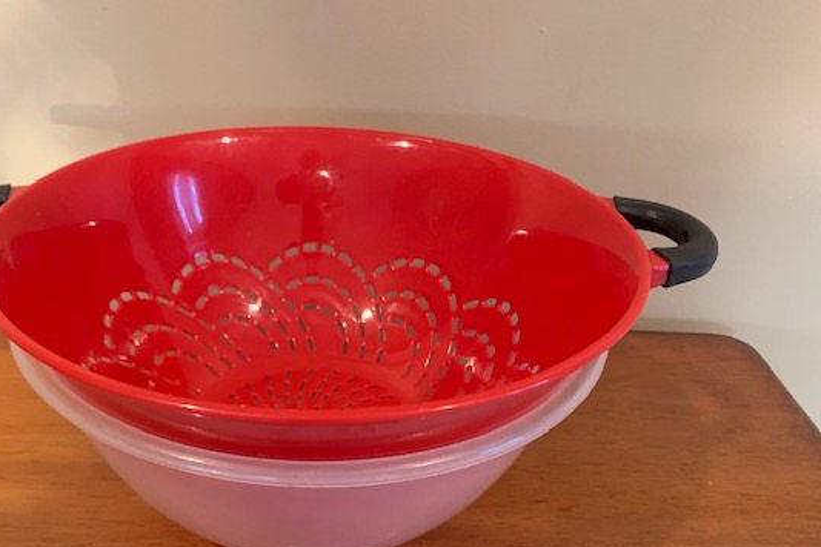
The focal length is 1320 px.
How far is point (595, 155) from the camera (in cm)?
66.3
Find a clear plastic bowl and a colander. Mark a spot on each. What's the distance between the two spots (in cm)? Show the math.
Clear plastic bowl: at (308, 487), depth ≈ 45.9 cm
Colander: at (308, 281), depth ≈ 64.6 cm
Gap across the image ≈ 8.4 cm
Depth gap = 64.6 - 45.9 = 18.7 cm
Distance = √(gap across the image² + depth gap²) = √(8.4² + 18.7²) = 20.5 cm
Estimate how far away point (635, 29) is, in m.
0.625
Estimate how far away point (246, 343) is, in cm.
64.3
